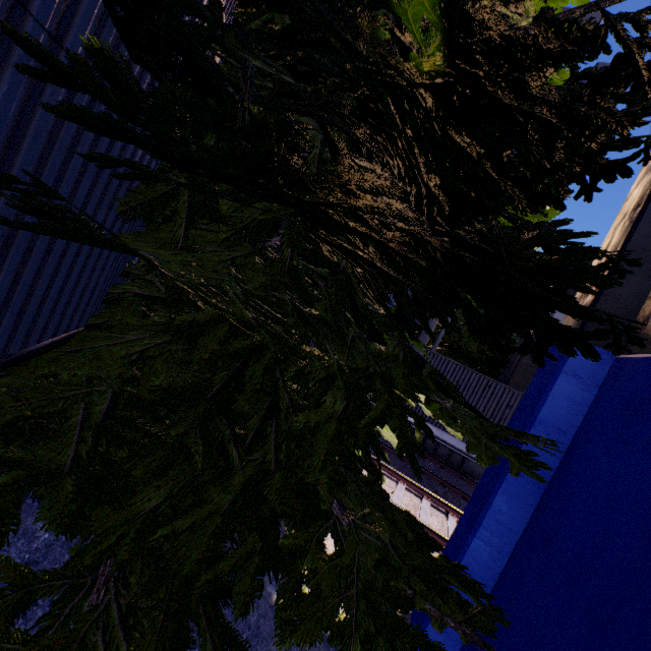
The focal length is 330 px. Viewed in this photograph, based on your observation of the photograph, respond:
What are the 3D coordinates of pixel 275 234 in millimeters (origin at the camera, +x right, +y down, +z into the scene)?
(-755, -1366, 4883)

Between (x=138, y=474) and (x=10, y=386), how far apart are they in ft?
3.29

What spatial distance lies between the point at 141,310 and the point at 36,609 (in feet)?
10.4

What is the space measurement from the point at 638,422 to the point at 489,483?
7.32 feet

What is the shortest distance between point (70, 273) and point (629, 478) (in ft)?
16.3

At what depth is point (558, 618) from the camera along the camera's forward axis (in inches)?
116

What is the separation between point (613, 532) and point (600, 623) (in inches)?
27.5

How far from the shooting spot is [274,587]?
4.75 meters

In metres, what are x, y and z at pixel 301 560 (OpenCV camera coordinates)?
(-0.15, 1.47, 2.03)

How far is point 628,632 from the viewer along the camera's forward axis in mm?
2256

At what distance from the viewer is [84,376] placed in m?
2.23

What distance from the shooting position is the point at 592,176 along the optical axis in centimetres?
324

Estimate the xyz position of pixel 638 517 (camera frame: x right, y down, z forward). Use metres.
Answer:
(2.54, 1.56, 2.64)

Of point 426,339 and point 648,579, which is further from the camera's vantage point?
point 426,339

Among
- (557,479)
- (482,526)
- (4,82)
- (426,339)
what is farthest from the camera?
(426,339)

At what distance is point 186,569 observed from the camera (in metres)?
1.86

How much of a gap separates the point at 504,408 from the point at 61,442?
1204cm

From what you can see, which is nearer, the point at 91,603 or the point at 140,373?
the point at 91,603

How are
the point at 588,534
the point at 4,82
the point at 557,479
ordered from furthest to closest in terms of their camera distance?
the point at 557,479
the point at 588,534
the point at 4,82

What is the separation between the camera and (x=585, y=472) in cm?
363

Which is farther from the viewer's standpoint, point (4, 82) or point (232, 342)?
point (232, 342)

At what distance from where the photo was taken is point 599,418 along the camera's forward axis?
12.7 ft

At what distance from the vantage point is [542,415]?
14.5 ft
